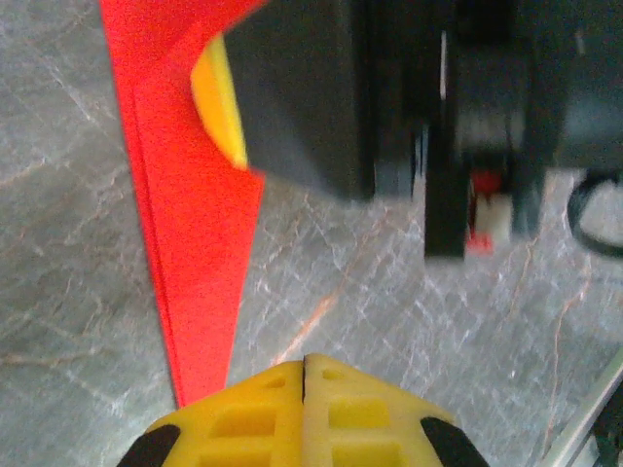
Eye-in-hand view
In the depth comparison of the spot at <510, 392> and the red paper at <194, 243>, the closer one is the red paper at <194, 243>.
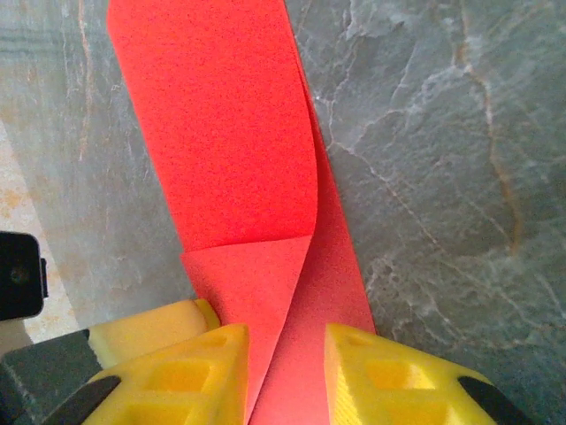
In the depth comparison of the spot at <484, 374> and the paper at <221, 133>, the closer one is the spot at <484, 374>.
